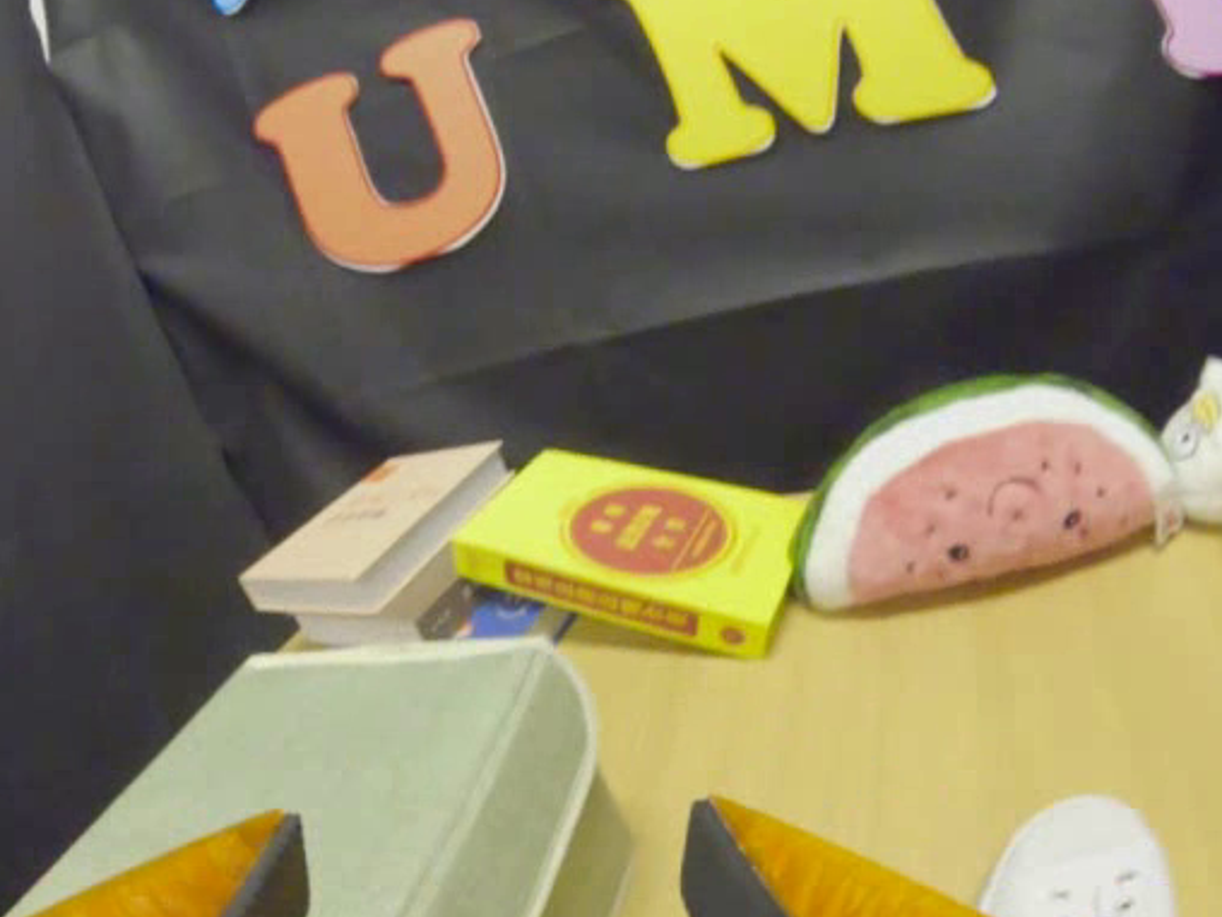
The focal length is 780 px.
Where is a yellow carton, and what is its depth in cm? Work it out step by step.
Location: (653, 549)
Opposite edges: (475, 517), (789, 582)
Size in pixels = √((789 − 475)² + (582 − 517)²) = 321 px
Real size ≈ 25.3 cm
Distance from the camera = focal length × real size ÷ size in pixels = 780 × 25.3 ÷ 321 = 61.5 cm
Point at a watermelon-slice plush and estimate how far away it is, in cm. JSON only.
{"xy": [1006, 477], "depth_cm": 45.3}
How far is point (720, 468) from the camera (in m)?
0.85
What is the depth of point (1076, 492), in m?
0.44
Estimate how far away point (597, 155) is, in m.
0.76
